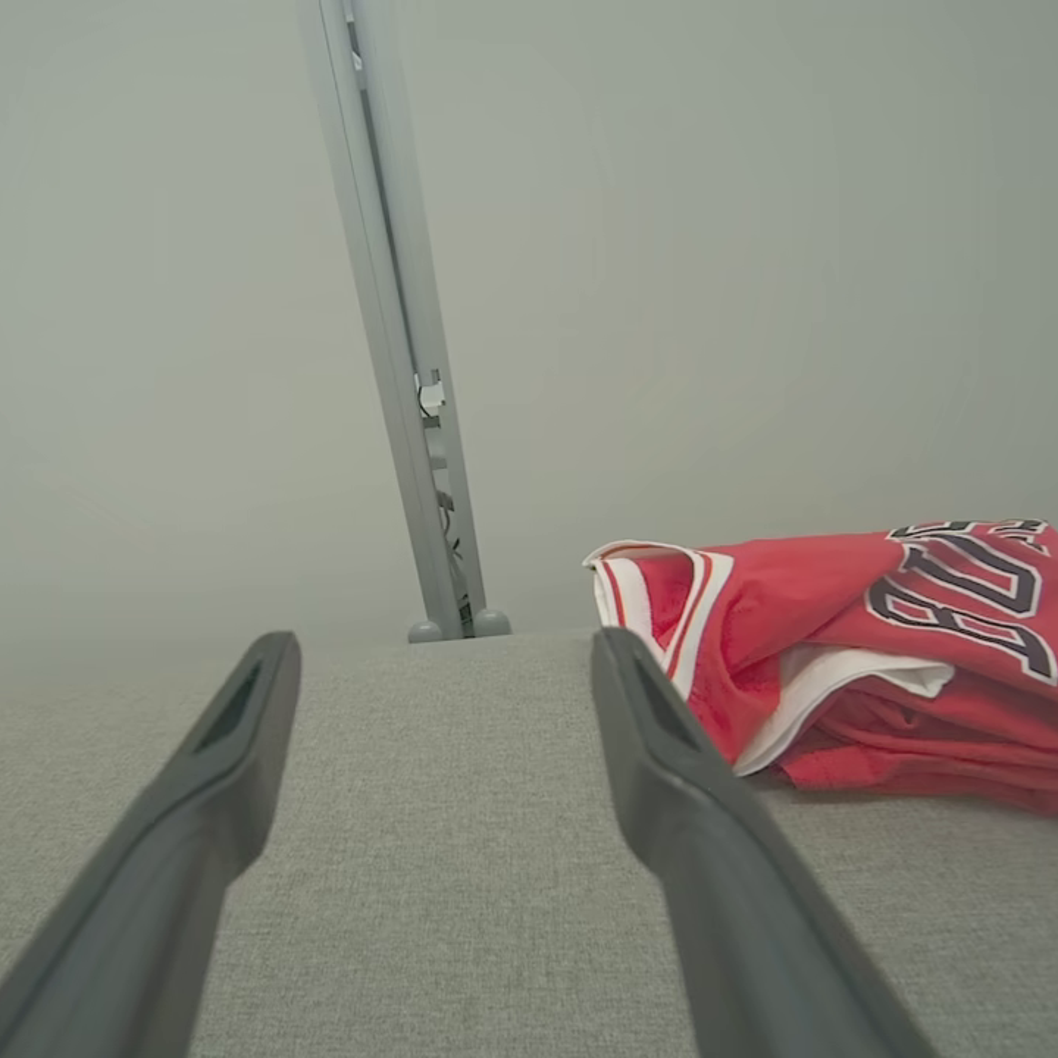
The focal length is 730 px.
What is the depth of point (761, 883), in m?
0.07
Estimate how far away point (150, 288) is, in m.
0.68
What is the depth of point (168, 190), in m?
0.65
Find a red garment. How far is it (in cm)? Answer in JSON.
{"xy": [910, 656], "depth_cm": 27.3}
